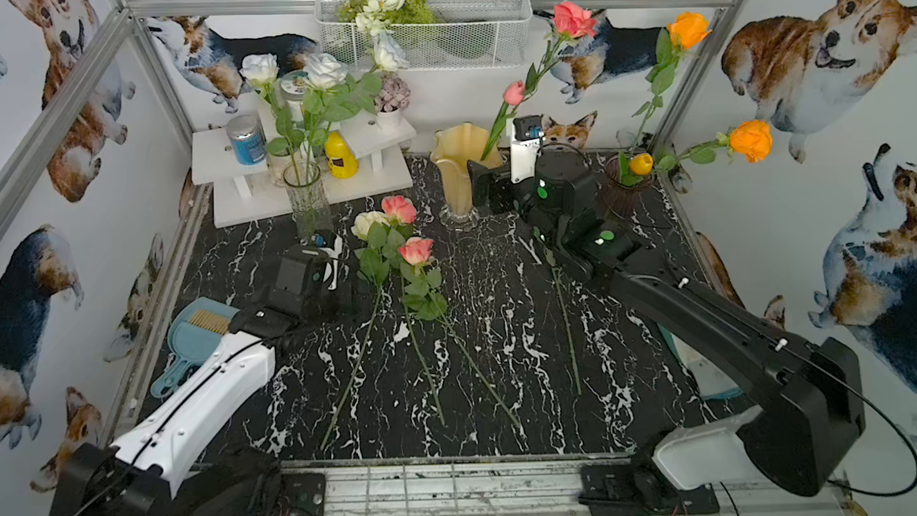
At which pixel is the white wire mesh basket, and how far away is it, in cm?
(471, 29), 86.3 cm
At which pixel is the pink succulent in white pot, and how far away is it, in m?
(394, 96), 0.996 m
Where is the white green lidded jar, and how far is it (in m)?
(292, 84), 0.921 m
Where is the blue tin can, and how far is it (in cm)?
(245, 132), 95.3 cm
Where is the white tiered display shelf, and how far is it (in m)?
(361, 153), 1.032 m
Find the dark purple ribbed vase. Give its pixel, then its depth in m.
(626, 183), 0.900 m
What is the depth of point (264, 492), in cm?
65.3
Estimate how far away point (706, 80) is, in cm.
108.0
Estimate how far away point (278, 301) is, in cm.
64.6
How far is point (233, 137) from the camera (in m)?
0.956
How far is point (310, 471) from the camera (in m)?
0.785
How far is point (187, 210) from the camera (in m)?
1.193
